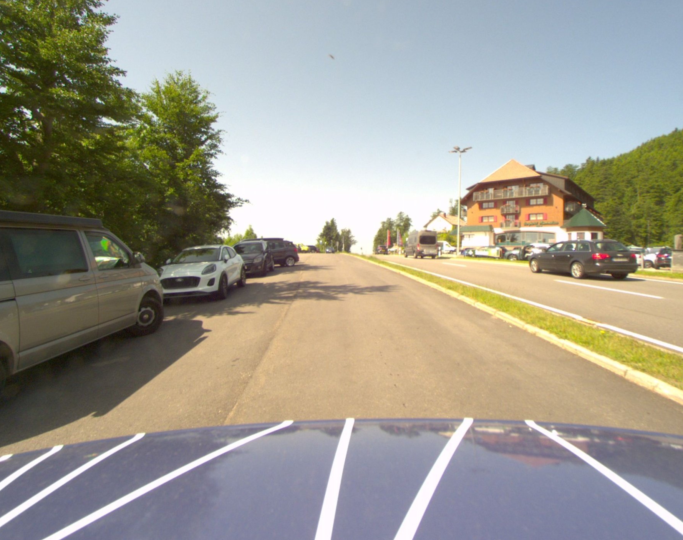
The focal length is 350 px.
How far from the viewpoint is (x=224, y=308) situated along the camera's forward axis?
9.28 meters

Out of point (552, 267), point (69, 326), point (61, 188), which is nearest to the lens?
point (69, 326)

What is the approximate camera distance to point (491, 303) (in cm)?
757

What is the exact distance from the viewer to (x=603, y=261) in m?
11.2

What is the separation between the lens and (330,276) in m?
15.6

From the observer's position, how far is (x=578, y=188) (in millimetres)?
69101

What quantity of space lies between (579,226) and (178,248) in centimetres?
6547

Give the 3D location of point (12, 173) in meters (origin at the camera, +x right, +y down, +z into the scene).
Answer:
(-6.68, -1.98, 7.18)

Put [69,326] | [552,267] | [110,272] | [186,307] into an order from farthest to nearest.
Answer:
[552,267] → [186,307] → [110,272] → [69,326]

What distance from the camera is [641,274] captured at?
10770 millimetres

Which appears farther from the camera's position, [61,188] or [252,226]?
[252,226]

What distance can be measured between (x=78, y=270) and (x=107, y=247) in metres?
0.75

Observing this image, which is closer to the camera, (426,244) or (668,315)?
(668,315)

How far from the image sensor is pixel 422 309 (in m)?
8.05

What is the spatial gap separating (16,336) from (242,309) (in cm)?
515

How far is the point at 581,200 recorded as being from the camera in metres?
68.5

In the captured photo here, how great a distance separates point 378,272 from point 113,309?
42.4ft

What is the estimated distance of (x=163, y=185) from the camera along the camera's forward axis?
44.9 feet

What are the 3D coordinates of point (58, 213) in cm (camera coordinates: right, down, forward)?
(-713, -145, 895)

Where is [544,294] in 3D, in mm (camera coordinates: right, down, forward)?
(5631, 665, 9562)

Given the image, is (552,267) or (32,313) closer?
(32,313)

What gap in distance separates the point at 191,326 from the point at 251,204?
1272 centimetres

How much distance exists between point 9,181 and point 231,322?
231 inches
